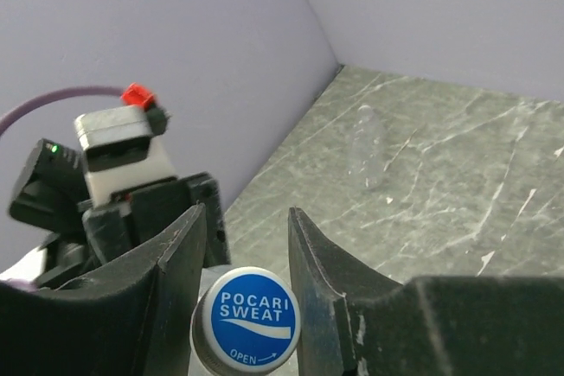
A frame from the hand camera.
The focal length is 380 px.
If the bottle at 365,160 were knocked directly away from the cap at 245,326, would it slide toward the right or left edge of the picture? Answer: right
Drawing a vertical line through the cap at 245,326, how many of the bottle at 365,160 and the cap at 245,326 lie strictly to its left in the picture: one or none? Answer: none
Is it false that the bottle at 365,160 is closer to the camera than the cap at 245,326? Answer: yes
